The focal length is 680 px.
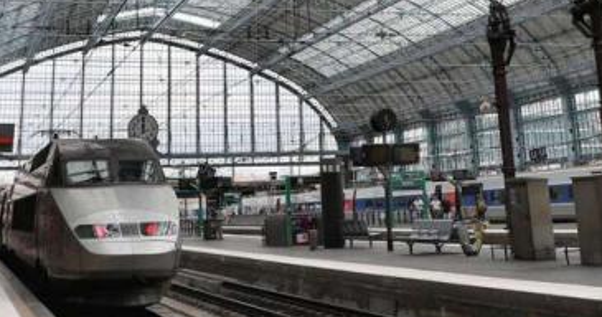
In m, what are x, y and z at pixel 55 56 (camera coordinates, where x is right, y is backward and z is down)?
(-22.29, -59.20, -9.16)

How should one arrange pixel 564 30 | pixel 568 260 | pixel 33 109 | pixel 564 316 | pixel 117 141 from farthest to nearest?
pixel 33 109 > pixel 564 30 > pixel 568 260 > pixel 117 141 > pixel 564 316

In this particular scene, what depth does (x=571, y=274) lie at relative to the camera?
39.3 ft

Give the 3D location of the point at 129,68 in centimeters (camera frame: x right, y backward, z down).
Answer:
(-1585, -6086, -828)

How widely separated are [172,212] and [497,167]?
4889cm

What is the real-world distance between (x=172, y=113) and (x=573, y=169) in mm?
39597

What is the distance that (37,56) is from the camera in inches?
2313

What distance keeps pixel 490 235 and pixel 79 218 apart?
1804 cm

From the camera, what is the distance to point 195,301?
1616cm

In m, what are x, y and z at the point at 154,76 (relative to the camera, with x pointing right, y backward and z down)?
(-13.70, -61.65, -7.59)

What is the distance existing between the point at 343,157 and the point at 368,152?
342 centimetres

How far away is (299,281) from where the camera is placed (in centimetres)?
1640

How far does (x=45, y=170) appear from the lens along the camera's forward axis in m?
11.7

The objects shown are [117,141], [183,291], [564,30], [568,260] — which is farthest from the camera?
[564,30]

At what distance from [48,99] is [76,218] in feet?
175

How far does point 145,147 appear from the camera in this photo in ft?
38.4

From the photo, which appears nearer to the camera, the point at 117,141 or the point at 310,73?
the point at 117,141

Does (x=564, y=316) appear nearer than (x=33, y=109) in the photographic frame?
Yes

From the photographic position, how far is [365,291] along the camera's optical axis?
44.9ft

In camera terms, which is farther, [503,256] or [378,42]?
[378,42]

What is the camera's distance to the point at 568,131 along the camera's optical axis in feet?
174

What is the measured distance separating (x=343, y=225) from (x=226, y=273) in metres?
4.20

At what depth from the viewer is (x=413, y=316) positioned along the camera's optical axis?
12.3m
